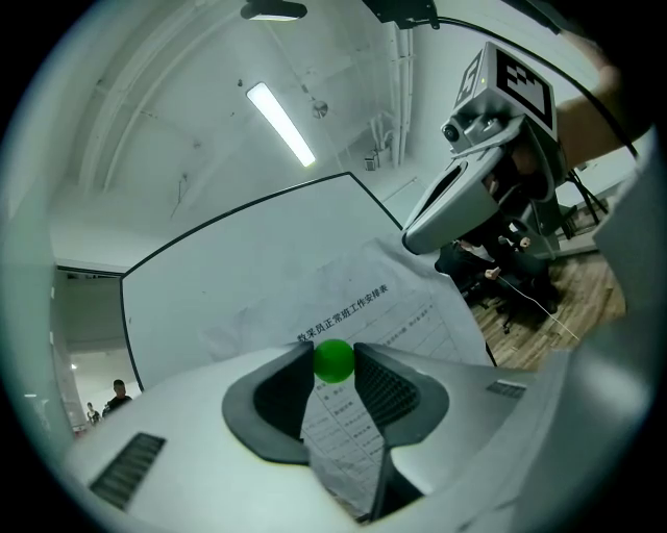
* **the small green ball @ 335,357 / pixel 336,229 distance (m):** 0.50
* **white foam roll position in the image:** White foam roll not visible
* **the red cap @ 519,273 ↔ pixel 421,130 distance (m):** Red cap not visible
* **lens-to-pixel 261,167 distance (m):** 2.13
